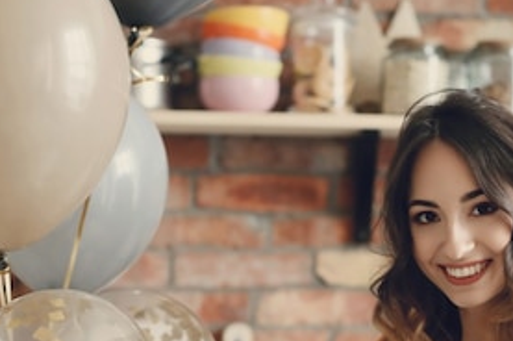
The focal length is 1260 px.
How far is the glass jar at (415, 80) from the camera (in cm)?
235.5
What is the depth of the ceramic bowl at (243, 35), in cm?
236.1
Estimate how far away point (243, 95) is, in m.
2.346
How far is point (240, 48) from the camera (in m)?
2.352
